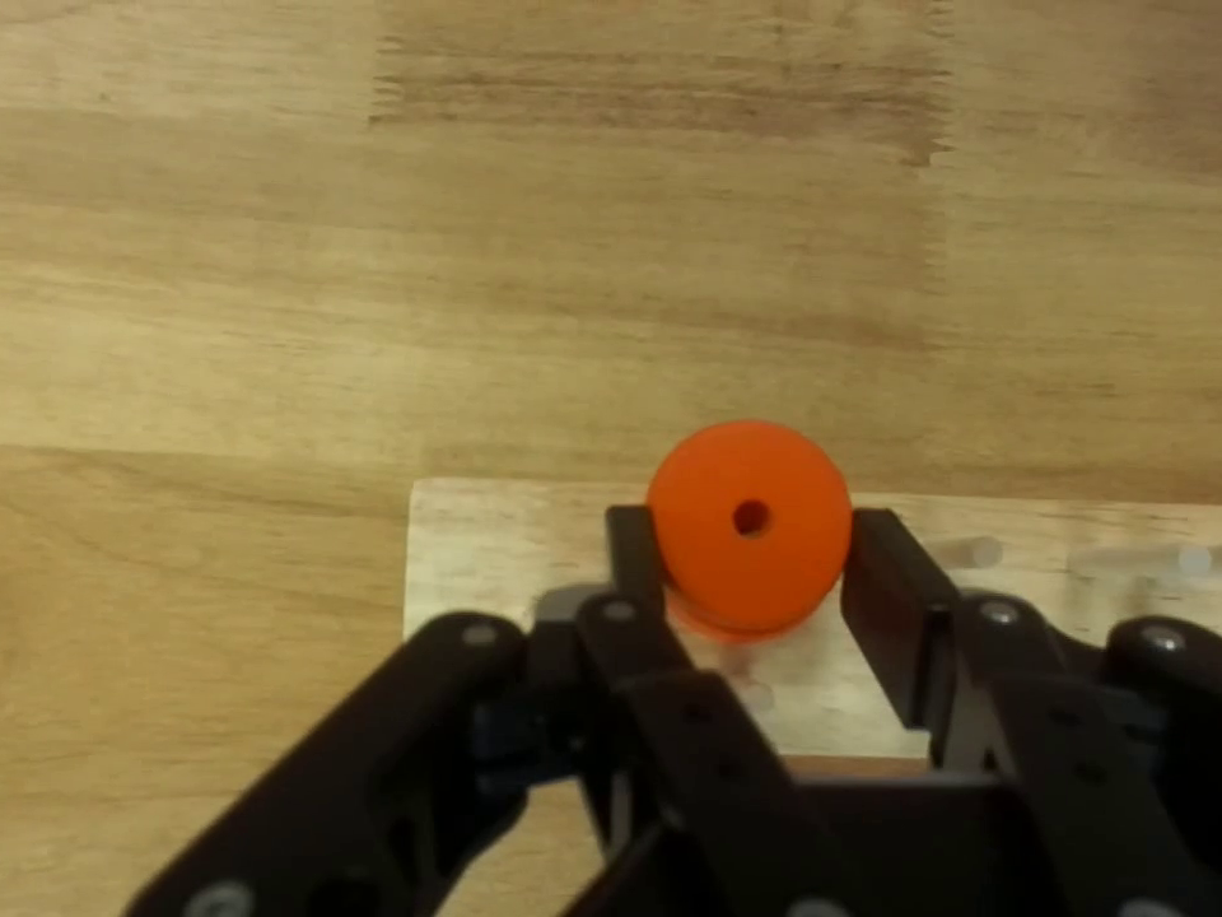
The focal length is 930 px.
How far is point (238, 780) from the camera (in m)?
0.191
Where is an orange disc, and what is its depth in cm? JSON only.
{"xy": [750, 575], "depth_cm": 15.9}
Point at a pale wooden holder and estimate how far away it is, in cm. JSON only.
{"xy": [474, 548], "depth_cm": 20.0}
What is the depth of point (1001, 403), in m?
0.212
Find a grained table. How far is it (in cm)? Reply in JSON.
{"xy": [144, 320], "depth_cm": 20.4}
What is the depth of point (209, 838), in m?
0.085
